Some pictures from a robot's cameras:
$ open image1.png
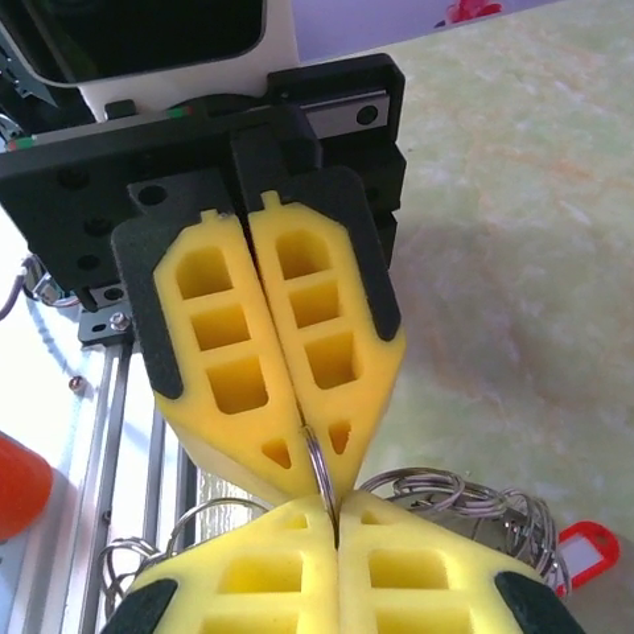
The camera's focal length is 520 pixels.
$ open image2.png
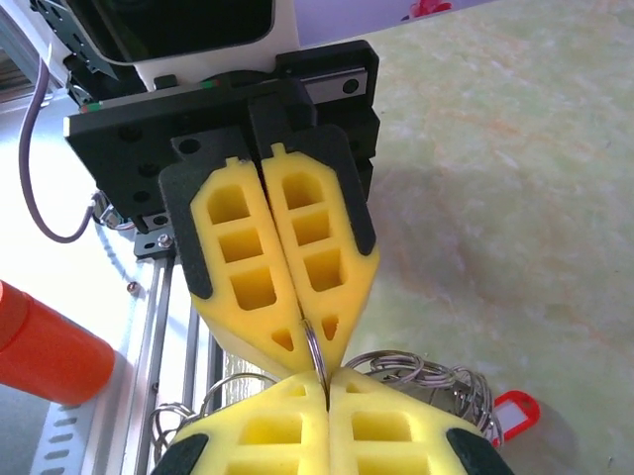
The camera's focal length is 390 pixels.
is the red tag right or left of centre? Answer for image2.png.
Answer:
Right.
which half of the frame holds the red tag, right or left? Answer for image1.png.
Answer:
Right.
